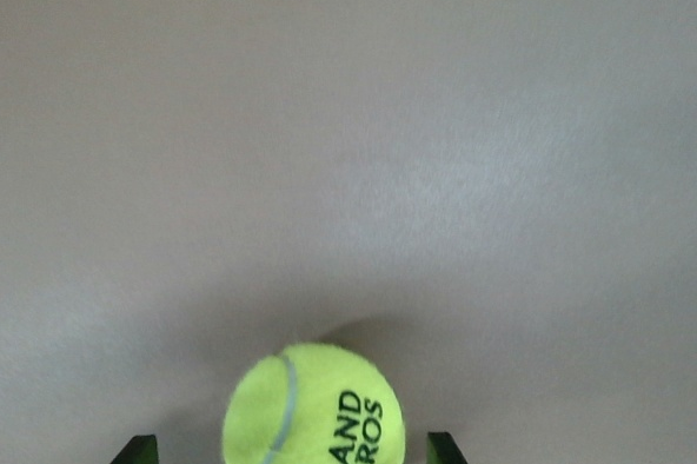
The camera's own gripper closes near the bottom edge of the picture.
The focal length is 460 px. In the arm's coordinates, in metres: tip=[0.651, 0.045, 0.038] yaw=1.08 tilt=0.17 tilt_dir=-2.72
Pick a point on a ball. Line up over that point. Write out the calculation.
Ball: pixel (313, 437)
Where the gripper would land: (292, 442)
Error right in the picture ≈ 0.009 m
Error up in the picture ≈ 0.006 m
Picture right, in the arm's axes = (cos(yaw), sin(yaw)) = (cos(1.08), sin(1.08)) = (0.471, 0.882)
Picture up, in the arm's axes = (-sin(yaw), cos(yaw)) = (-0.882, 0.471)
Move = error right × picture right + error up × picture up = 0.009 × (0.471, 0.882) + 0.006 × (-0.882, 0.471) = (-0.001, 0.011) m
Goal = tip + move = (0.651, 0.045) + (-0.001, 0.011) = (0.650, 0.056) m
Length of the move = √((-0.001)² + 0.011²) = 0.011 m
Lined up to begin with (within 0.02 m)? 0.011 < 0.02, so yes
